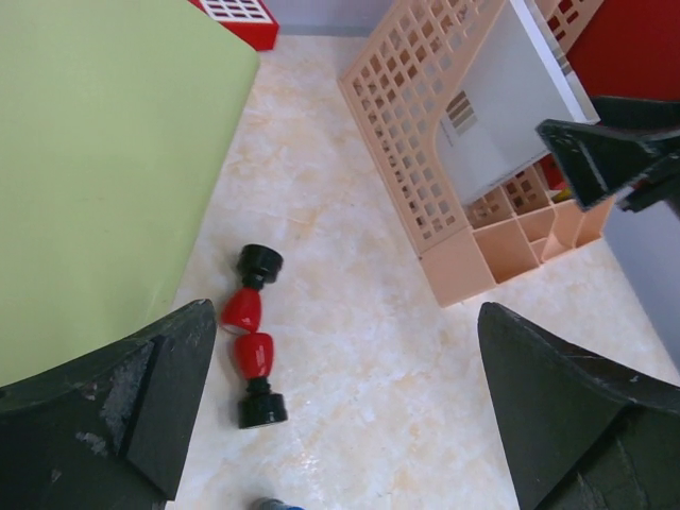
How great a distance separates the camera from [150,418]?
102mm

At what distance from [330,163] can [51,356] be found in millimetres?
402

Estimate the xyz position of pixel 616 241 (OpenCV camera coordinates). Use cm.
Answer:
(49.4, -2.4, 81.0)

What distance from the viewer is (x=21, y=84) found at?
0.211 metres

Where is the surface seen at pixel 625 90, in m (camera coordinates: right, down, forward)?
(0.293, -0.169, 0.465)

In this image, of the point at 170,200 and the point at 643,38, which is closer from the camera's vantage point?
the point at 170,200

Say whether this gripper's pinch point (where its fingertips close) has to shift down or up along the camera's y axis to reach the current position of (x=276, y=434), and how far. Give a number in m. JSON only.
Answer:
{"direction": "down", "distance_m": 0.137}

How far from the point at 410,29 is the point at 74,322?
1.445ft

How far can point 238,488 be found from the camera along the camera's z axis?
372 mm

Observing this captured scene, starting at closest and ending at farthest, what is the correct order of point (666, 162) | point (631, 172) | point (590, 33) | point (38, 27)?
point (38, 27) → point (666, 162) → point (631, 172) → point (590, 33)

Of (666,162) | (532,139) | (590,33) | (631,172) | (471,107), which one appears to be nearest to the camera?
(666,162)

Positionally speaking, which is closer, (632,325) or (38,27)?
(38,27)

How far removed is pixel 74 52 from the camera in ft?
0.756

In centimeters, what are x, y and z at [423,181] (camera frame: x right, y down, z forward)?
(9.5, -8.4, 52.1)

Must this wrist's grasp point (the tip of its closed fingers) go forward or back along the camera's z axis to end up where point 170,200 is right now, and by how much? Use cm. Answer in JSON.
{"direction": "forward", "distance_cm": 8.9}

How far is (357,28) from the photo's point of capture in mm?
666

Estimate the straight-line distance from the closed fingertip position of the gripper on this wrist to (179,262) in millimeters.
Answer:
119

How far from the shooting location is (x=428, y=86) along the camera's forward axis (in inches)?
19.18

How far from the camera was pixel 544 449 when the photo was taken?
0.323ft

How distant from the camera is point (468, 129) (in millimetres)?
471

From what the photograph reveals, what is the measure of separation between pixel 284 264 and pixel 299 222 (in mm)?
53

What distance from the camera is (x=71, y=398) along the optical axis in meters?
0.074

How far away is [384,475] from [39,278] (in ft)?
1.165

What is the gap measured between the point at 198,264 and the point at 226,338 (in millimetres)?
74

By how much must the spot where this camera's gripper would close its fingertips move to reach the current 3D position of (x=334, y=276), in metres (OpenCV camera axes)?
(-0.007, 0.004, 0.339)

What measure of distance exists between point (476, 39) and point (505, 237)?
217 millimetres
